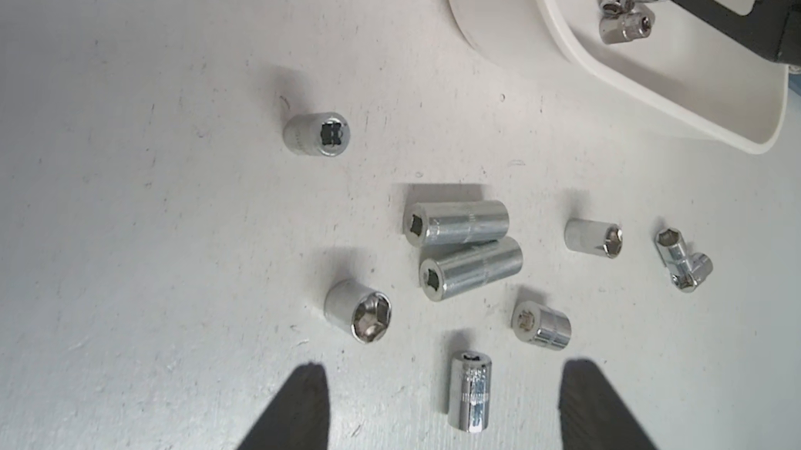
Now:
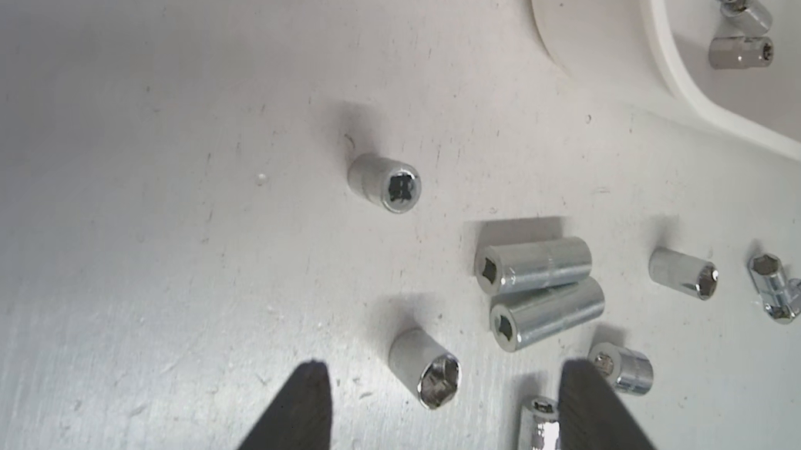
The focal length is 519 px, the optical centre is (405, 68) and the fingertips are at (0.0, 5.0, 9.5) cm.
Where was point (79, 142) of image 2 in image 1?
[29, 87]
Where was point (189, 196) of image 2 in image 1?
[134, 143]
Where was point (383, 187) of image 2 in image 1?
[316, 134]
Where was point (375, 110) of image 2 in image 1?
[307, 76]
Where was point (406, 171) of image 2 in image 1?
[336, 120]
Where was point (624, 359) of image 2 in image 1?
[544, 314]
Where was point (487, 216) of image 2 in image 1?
[414, 180]
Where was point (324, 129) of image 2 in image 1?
[261, 89]
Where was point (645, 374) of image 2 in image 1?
[563, 329]
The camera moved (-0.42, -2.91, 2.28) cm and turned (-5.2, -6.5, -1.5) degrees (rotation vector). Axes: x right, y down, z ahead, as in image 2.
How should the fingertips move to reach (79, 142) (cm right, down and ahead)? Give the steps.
In image 1: (29, 87)
Lens distortion: small
Corrected for the turn = (29, 87) rotated by (5.2, 6.5, 1.5) degrees = (112, 32)
Parallax in y = 32 - 142 = -110 px
Pixels from centre = 32 - 68 = -36 px
Depth = (focal length × move down - pixels from centre × move ahead) / parallax = (519 × (-2.91) - (-36) × 2.28) / (-110) = (-1510.29 - (-82.08)) / (-110) = -1428.21 / (-110) = 13.0 cm
Right of the camera ≈ -8.2 cm
Down from the camera ≈ 1.7 cm
From the fingertips = (right, down, depth) - fingertips = (-8.2, 1.7, 13.0) - (0.0, 5.0, 9.5) = (-8.2, -3.3, 3.5) cm
Between the fingers? no
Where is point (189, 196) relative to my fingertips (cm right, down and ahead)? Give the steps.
In image 1: (134, 143)
Lens distortion: small
Corrected for the turn = (134, 143) rotated by (5.2, 6.5, 1.5) degrees = (206, 87)
Parallax in y = 87 - 196 = -109 px
Pixels from centre = 87 - 68 = 19 px
Depth = (focal length × move down - pixels from centre × move ahead) / parallax = (519 × (-2.91) - 19 × 2.28) / (-109) = (-1510.29 - 43.32) / (-109) = -1553.61 / (-109) = 14.3 cm
Right of the camera ≈ -6.0 cm
Down from the camera ≈ 3.3 cm
From the fingertips = (right, down, depth) - fingertips = (-6.0, 3.3, 14.3) - (0.0, 5.0, 9.5) = (-6.0, -1.7, 4.8) cm
Between the fingers? no
